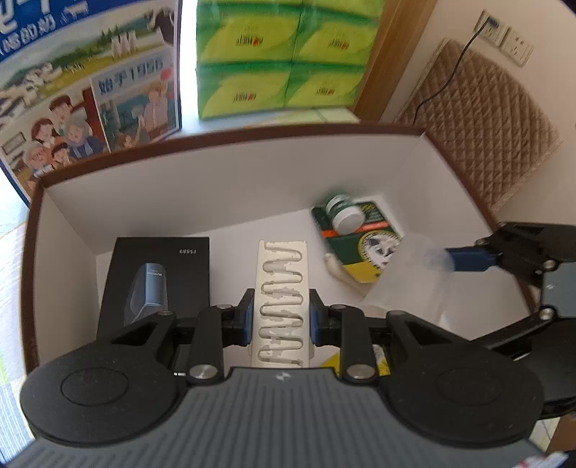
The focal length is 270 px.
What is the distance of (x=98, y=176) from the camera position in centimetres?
14.8

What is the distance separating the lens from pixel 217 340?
7.7 centimetres

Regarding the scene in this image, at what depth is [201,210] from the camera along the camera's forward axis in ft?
0.75

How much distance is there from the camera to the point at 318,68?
13.53 inches

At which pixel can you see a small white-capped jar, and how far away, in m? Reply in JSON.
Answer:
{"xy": [342, 212], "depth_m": 0.261}

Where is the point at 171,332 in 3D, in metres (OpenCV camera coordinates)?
(-0.039, 0.036, 0.083)

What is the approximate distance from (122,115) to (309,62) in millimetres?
260

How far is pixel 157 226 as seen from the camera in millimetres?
219

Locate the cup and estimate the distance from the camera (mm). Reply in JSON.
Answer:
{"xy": [407, 284], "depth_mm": 153}

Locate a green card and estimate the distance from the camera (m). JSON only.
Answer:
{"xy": [364, 245], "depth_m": 0.268}

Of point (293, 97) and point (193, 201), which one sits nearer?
point (193, 201)

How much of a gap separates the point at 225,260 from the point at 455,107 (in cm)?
73.7

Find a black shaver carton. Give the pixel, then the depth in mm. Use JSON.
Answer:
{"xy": [155, 274], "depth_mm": 176}

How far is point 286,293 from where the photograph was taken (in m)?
0.13

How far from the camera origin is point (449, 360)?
0.06 meters

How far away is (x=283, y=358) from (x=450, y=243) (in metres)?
0.22

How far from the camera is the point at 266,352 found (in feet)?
0.38

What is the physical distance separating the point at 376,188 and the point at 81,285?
1.063 feet

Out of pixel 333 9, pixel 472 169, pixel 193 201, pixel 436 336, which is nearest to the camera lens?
pixel 436 336

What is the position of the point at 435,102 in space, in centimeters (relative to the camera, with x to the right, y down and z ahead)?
(44.4, -37.0, 62.3)

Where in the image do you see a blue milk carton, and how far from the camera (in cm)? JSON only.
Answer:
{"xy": [90, 79], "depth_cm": 17.4}

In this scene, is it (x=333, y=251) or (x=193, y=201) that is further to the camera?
(x=333, y=251)
